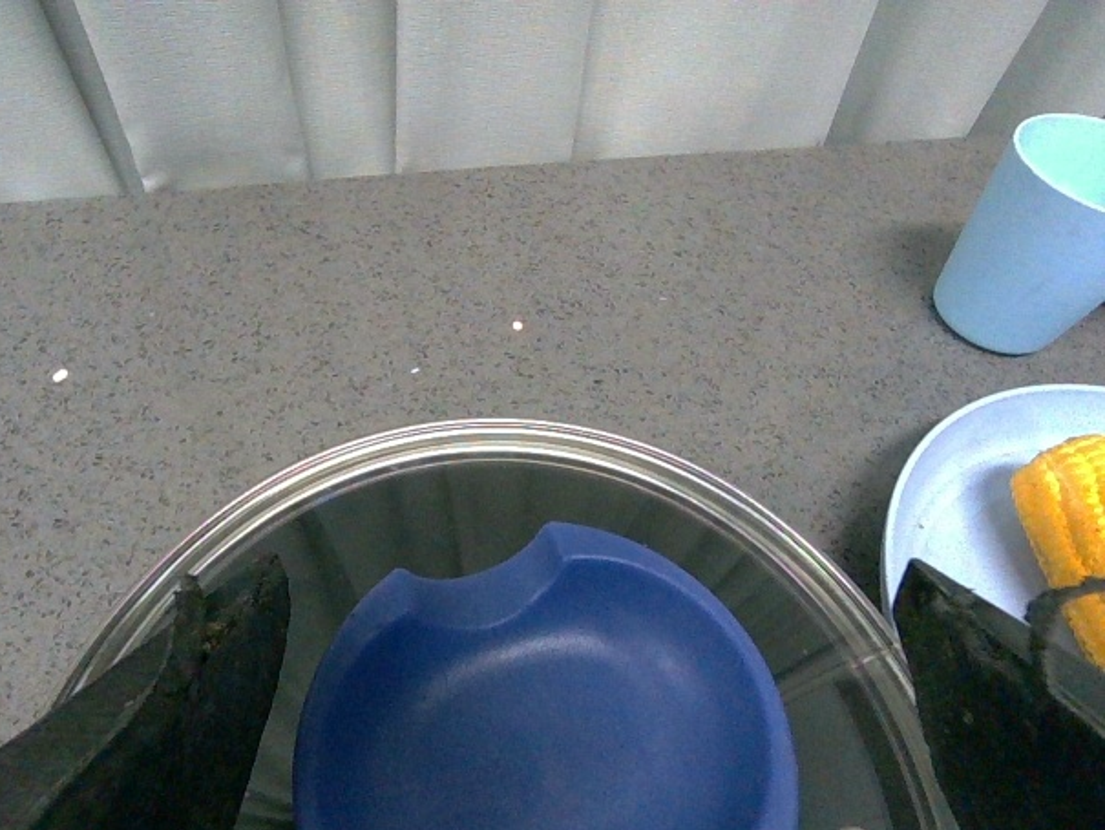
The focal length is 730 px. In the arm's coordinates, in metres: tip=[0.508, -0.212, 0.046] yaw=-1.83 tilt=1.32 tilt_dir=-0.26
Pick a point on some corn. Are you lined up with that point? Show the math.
Corn: at (1058, 492)
Where the gripper would land if it went straight down: (592, 582)
Gap right in the picture ≈ 0.177 m
Gap up in the picture ≈ 0.107 m
Picture right, in the arm's axes = (cos(yaw), sin(yaw)) = (cos(-1.83), sin(-1.83)) = (-0.256, -0.967)
Picture up, in the arm's axes = (-sin(yaw), cos(yaw)) = (0.967, -0.256)
Move = gap right * picture right + gap up * picture up = 0.177 * (-0.256, -0.967) + 0.107 * (0.967, -0.256) = (0.058, -0.199) m
Goal = tip + move = (0.508, -0.212) + (0.058, -0.199) = (0.566, -0.411) m
Length of the move = sqrt(0.058^2 + (-0.199)^2) = 0.207 m
Lined up (within 0.02 m)? 0.207 >= 0.02, so no
